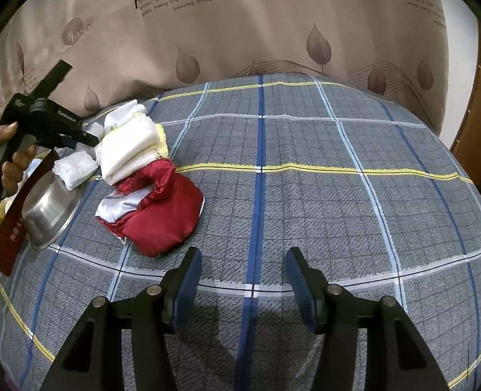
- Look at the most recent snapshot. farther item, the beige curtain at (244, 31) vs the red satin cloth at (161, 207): the beige curtain
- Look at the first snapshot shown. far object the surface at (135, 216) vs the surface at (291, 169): the surface at (291, 169)
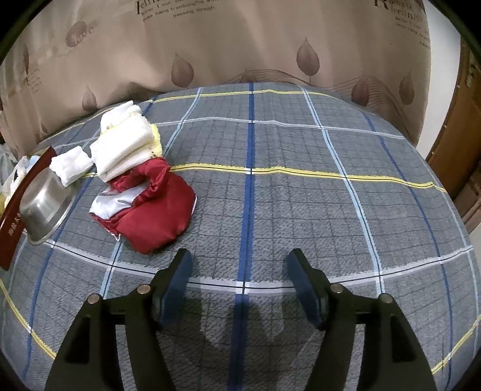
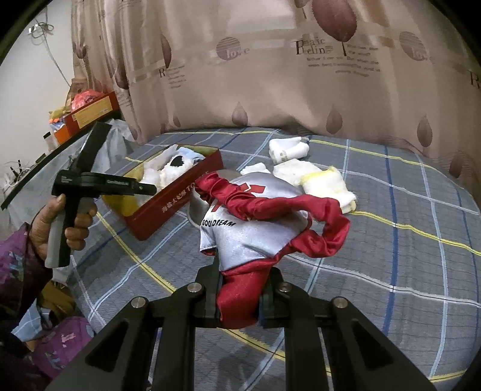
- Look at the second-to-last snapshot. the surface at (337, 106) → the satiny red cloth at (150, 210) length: 0.337 m
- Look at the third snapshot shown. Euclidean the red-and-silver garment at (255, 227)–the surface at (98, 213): 0.434 m
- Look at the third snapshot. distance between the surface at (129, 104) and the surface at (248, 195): 0.846 m
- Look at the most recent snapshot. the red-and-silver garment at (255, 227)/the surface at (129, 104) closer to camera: the red-and-silver garment at (255, 227)
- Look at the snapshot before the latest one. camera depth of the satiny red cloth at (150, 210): 0.116 m
